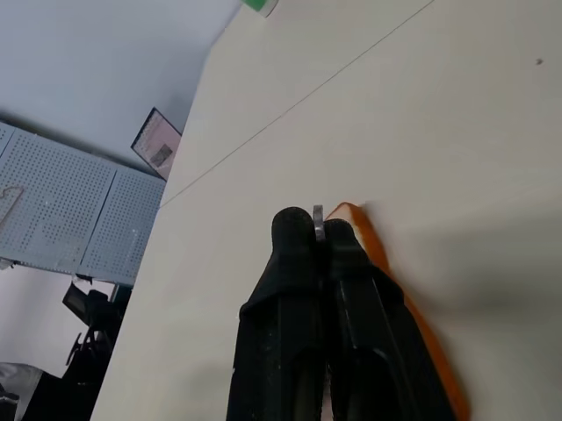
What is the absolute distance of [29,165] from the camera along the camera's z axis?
1291 millimetres

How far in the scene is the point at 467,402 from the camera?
104mm

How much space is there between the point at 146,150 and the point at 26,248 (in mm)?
584

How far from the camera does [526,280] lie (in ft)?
0.336

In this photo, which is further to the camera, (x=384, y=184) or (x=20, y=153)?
(x=20, y=153)

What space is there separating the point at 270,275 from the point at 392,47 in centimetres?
18.6

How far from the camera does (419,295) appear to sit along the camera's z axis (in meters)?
0.131

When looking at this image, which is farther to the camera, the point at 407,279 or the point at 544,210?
the point at 407,279

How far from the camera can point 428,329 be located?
4.82 inches

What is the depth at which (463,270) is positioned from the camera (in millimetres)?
120

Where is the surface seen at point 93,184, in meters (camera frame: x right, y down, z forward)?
(-0.742, -0.101, 1.395)

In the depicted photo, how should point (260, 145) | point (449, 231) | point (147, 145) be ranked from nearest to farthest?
point (449, 231) → point (260, 145) → point (147, 145)

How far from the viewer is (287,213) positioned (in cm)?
9.6

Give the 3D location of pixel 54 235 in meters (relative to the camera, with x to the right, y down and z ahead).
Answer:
(-0.832, 0.098, 1.289)

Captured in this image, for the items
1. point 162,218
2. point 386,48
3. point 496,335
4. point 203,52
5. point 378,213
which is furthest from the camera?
point 203,52

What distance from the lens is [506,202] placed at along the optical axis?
4.56 inches

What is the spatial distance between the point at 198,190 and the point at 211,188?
0.173ft

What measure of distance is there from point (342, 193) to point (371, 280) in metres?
0.129

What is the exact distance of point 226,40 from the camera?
0.653 meters

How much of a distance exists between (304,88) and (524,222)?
21.9 centimetres

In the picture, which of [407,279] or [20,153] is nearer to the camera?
[407,279]

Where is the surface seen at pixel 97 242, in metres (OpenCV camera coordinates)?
(-0.703, 0.131, 1.356)

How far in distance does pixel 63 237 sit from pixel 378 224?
1429 mm
